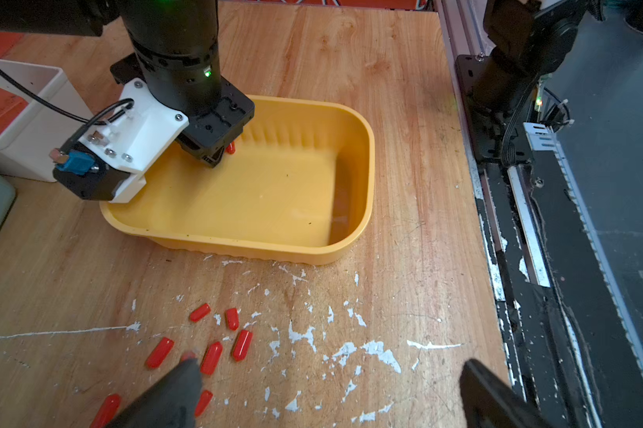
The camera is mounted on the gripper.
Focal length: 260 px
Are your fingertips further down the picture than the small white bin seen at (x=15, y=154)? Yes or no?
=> Yes
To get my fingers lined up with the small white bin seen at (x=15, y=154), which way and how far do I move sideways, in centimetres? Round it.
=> left: 31
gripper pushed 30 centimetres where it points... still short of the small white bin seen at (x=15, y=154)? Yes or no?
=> No
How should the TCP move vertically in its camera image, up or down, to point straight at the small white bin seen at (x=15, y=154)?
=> up
